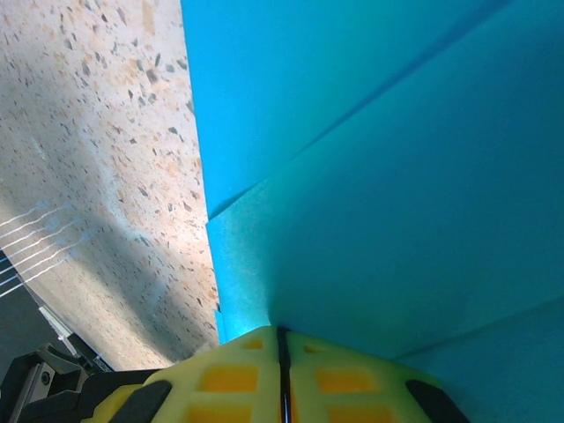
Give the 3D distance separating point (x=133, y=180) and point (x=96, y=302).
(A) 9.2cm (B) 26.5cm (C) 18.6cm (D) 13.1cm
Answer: (C) 18.6cm
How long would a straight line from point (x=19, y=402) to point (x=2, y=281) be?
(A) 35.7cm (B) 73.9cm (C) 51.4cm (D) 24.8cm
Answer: (C) 51.4cm
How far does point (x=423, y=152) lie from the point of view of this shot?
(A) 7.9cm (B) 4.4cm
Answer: (B) 4.4cm
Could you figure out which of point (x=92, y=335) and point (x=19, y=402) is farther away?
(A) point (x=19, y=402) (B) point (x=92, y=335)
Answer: (B) point (x=92, y=335)
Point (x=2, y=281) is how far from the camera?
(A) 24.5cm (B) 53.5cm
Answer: (B) 53.5cm
